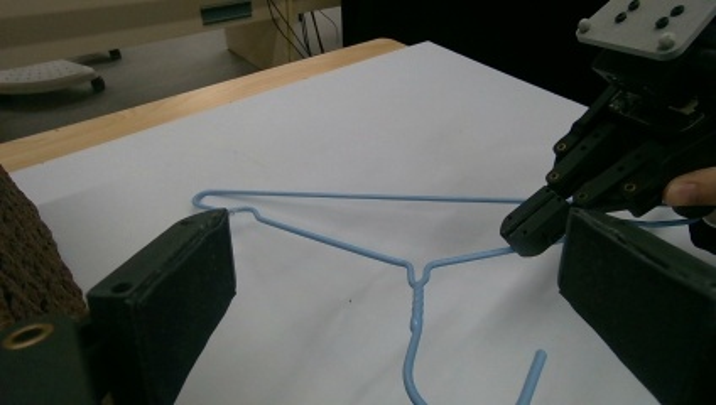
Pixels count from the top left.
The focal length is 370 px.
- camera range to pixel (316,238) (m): 0.307
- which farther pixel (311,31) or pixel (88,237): pixel (311,31)
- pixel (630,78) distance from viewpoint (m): 0.178
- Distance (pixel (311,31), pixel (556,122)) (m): 1.676
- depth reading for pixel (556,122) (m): 0.481
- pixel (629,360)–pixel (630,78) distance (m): 0.160
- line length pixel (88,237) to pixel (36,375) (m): 0.295
